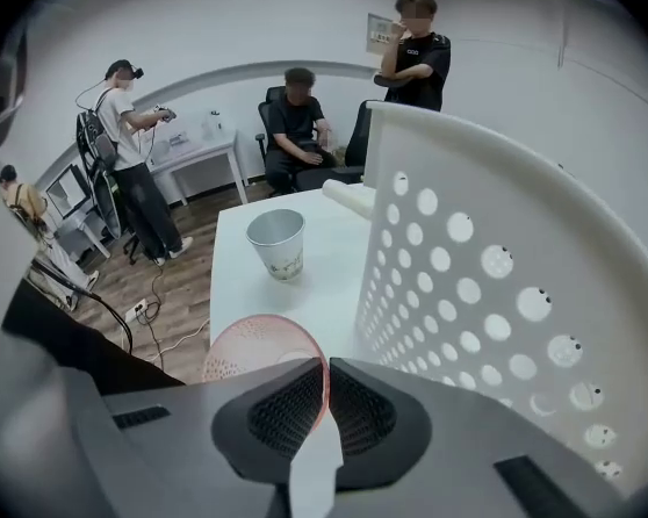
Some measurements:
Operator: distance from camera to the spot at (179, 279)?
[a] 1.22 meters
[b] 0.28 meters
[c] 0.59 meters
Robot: a
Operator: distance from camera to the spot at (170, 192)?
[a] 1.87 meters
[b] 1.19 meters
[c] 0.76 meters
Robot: a
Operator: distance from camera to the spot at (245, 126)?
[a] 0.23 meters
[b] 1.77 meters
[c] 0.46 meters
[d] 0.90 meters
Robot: b
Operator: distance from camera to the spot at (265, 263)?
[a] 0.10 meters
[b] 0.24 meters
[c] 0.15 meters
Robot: b
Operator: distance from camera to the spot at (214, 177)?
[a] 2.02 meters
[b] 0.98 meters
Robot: a
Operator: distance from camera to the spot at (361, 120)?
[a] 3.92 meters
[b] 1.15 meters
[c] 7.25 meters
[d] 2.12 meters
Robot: b
